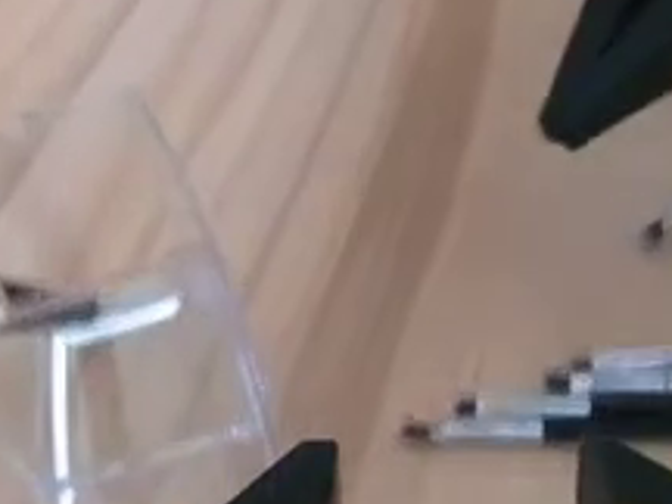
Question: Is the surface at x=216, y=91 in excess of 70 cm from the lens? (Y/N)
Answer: N

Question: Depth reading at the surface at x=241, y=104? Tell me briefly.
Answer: The surface at x=241, y=104 is at a depth of 36.2 cm.

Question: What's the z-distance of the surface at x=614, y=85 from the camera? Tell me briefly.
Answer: The depth at the surface at x=614, y=85 is 22.9 cm.

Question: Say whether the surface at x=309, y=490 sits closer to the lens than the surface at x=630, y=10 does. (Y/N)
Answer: Y

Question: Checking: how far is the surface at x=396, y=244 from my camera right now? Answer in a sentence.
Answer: The surface at x=396, y=244 lies at roughly 31.5 cm from the camera.

